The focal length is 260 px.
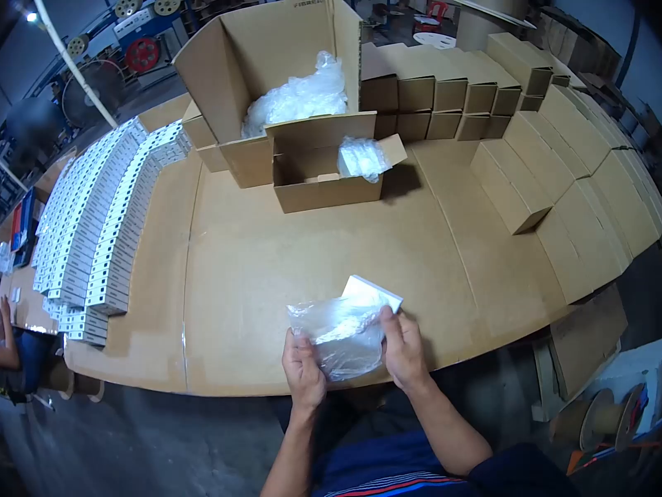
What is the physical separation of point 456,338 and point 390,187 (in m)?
0.36

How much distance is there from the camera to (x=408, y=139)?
24.30 inches

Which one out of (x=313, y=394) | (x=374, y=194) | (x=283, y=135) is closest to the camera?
(x=313, y=394)

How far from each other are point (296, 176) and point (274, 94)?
0.26 metres

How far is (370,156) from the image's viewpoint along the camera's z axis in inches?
19.06

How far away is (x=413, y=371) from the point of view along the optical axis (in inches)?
11.44

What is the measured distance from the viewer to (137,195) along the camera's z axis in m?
0.57

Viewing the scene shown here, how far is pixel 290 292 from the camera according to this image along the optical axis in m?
0.48

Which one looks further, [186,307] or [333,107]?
[333,107]

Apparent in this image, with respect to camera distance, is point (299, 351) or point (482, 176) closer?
point (299, 351)

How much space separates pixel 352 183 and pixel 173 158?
0.60 m

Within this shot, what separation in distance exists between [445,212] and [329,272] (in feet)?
0.97

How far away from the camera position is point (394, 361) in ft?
0.98

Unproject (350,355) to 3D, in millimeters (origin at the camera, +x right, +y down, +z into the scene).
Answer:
(27, 148, 333)

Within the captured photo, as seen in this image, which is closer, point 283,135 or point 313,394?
point 313,394

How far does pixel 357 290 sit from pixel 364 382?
17.8 centimetres

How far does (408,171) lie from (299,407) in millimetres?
548

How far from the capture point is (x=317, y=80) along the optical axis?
1.802 ft

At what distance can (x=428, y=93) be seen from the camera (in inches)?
19.52

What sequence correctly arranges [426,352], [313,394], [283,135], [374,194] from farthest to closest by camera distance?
1. [374,194]
2. [283,135]
3. [426,352]
4. [313,394]

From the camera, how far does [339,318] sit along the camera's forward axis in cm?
33.6

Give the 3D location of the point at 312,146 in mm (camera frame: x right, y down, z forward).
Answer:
(-38, -215, 509)

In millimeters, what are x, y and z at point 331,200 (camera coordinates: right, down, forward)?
(0, -96, 511)
